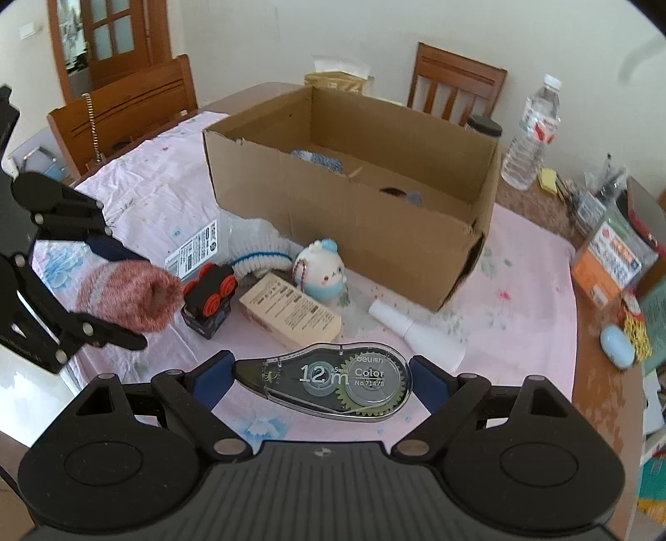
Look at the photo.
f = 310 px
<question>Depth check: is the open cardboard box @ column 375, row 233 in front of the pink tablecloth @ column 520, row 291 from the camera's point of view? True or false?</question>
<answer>true</answer>
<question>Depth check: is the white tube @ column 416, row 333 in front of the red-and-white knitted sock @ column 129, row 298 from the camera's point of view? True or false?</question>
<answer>false</answer>
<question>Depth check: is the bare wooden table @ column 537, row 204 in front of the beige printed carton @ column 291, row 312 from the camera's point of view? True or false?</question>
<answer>false</answer>
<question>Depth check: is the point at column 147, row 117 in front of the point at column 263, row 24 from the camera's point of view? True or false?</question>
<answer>true</answer>
